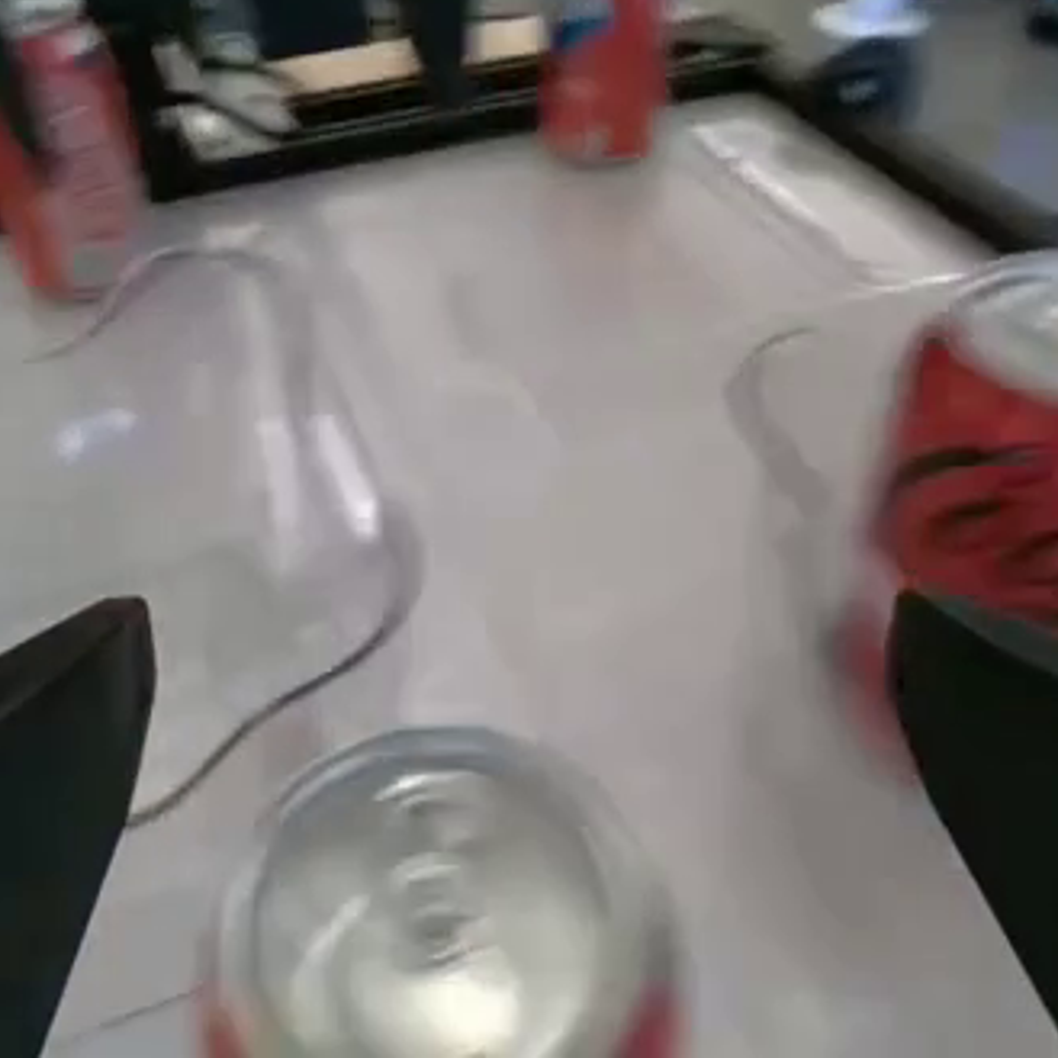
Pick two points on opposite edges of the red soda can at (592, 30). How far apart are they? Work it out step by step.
Physical size ≈ 5.9 cm
Endpoints: (550, 29), (666, 33)
Apparent size = √((666 − 550)² + (33 − 29)²) = 116 px
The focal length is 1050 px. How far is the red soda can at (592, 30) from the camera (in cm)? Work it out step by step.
Depth = focal length × physical size ÷ apparent size = 1050 × 5.9 ÷ 116 = 53.4 cm
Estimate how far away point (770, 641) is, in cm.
32.2
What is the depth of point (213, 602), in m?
0.35
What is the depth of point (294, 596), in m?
0.35
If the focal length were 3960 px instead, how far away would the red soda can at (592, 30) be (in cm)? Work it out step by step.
Depth = focal length × physical size ÷ apparent size = 3960 × 5.9 ÷ 116 = 201.4 cm
